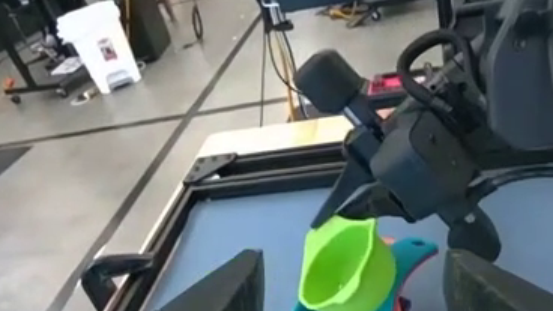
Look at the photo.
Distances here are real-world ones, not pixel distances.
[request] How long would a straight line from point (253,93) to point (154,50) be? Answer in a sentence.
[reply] My estimate is 1.49m.
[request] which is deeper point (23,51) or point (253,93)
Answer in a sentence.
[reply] Point (23,51) is deeper.
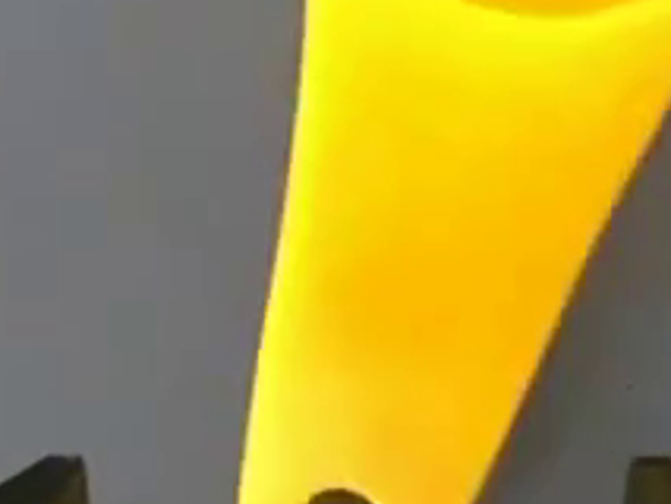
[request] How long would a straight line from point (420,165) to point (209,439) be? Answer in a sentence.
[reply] My estimate is 0.05m.
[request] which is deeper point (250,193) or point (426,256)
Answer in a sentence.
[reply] Point (250,193) is deeper.
